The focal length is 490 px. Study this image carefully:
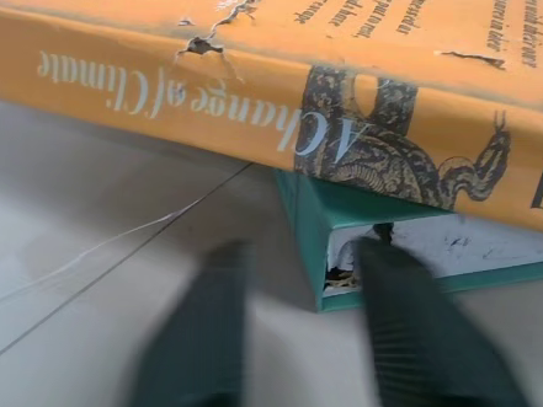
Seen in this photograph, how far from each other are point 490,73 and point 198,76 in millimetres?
59

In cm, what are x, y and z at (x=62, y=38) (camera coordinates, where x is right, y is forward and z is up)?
(-4.8, 11.1, 3.8)

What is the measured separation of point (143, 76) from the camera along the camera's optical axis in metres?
0.108

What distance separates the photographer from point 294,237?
0.140 metres

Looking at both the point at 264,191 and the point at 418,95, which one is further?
the point at 264,191

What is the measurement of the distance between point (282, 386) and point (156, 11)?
90 mm

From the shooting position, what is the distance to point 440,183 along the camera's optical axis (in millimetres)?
99

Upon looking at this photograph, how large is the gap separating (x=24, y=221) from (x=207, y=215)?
0.177ft

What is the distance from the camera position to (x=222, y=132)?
0.108m

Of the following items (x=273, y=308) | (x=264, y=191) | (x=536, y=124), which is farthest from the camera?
(x=264, y=191)

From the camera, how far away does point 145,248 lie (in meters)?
0.136

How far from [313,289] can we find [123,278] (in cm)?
5.0

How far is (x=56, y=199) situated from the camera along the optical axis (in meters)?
0.148

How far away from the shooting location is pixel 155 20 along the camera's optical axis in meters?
0.109

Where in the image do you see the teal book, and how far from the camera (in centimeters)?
(442, 260), 11.9 centimeters

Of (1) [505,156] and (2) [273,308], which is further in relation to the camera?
(2) [273,308]

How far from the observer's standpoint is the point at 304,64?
9.6cm

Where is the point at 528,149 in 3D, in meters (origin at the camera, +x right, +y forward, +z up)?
(0.047, 0.089, 0.010)
